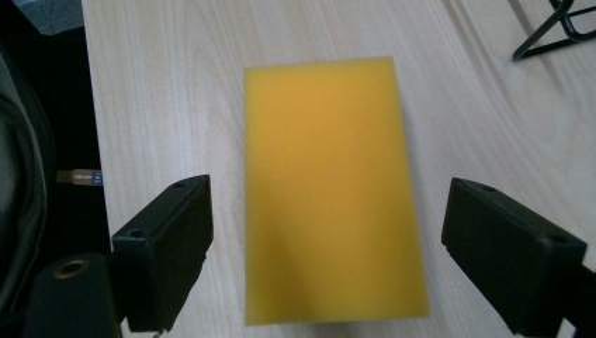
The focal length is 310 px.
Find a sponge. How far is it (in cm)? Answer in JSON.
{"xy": [336, 271], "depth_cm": 11.7}
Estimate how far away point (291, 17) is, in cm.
18.7
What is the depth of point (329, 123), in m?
0.13
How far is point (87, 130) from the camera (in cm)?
28.4
